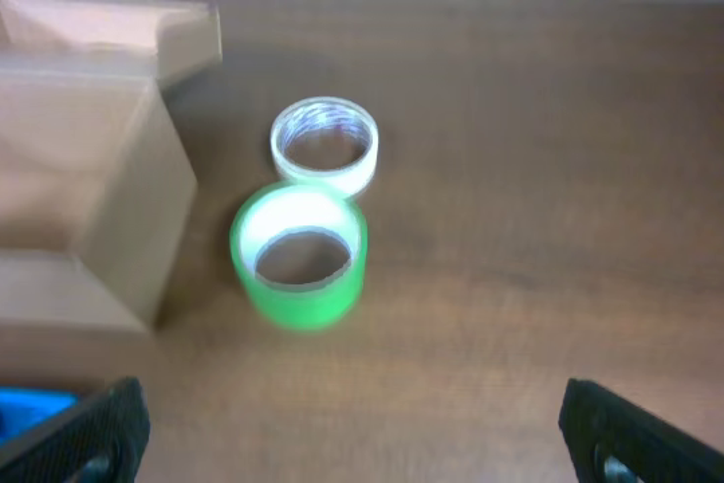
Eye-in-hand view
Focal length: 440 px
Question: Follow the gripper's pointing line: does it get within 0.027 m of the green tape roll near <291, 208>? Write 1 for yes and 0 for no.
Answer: 0

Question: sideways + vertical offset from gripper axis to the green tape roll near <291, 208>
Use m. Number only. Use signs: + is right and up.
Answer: (-0.050, -0.040)

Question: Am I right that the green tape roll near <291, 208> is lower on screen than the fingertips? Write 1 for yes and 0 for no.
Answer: 0

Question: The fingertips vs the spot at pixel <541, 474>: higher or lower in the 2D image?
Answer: higher

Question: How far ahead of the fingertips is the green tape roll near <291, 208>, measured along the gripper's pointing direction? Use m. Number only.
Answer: 0.228

